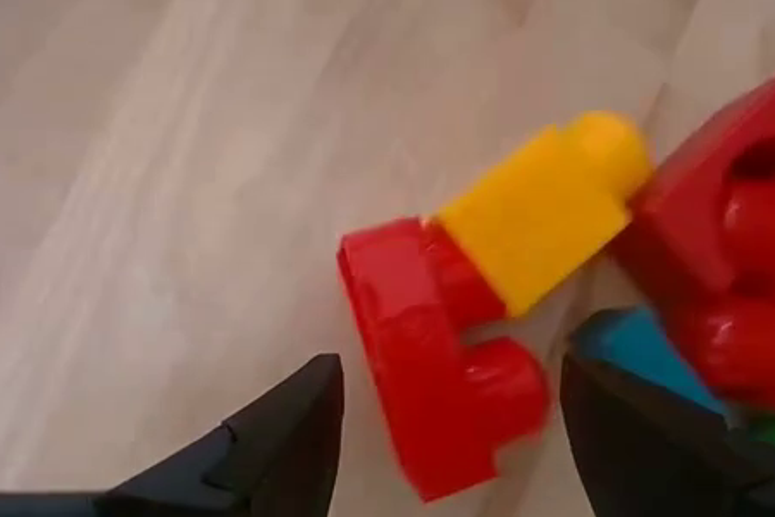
In the wrist camera image, pointing straight at the yellow block located at (x=538, y=205) requires the gripper to move up.
Distance from the claw tips to the red block located at (x=434, y=378) is estimated at 2.0 cm.
In the gripper's forward direction, the gap from the tips to the yellow block located at (x=538, y=205) measures 3.5 cm.
